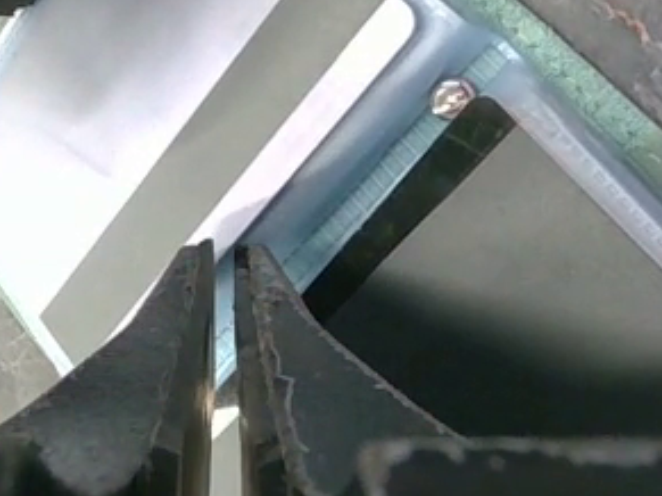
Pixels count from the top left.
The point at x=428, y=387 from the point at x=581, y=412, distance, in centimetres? 2.0 cm
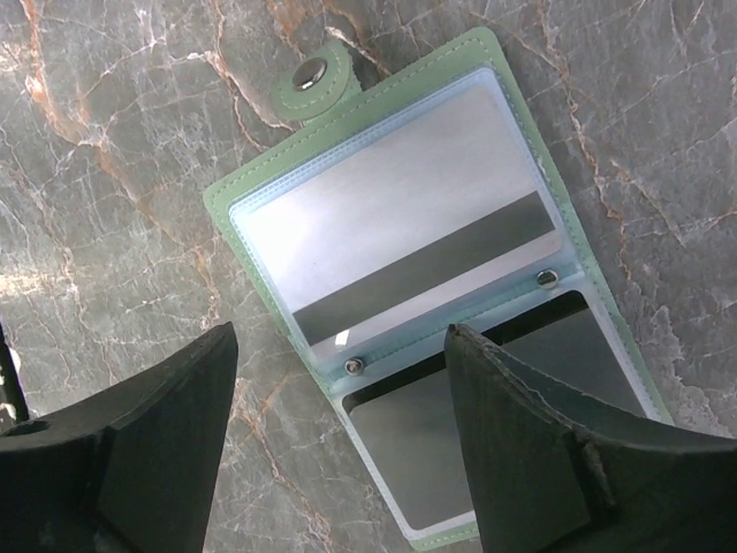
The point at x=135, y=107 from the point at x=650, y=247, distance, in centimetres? 17.4 cm
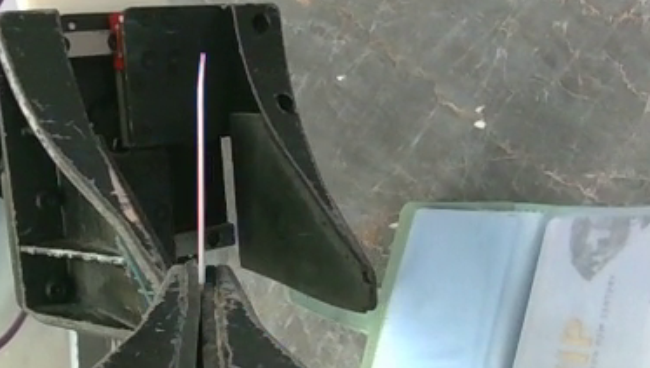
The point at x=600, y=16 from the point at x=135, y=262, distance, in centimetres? 22.2 cm
